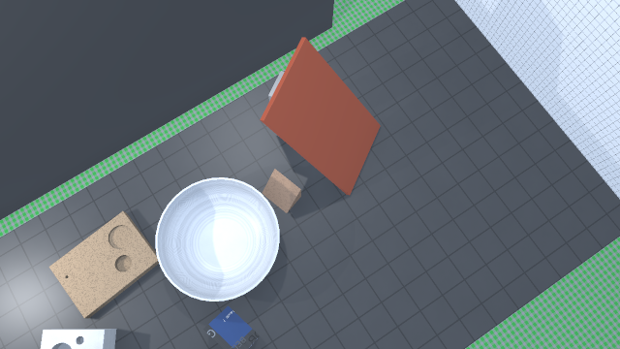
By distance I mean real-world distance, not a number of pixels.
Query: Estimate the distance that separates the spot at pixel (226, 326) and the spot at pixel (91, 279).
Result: 0.221 meters
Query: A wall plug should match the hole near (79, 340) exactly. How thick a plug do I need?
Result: 0.012 meters
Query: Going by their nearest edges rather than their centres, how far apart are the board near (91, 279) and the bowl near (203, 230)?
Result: 0.021 meters
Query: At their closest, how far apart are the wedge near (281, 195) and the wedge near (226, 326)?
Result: 0.170 meters
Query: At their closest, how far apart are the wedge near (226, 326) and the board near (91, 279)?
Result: 0.126 meters
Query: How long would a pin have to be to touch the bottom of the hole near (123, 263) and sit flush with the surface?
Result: 0.010 meters
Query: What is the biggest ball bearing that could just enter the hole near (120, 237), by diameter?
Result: 0.038 meters
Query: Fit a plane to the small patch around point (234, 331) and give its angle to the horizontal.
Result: 41°
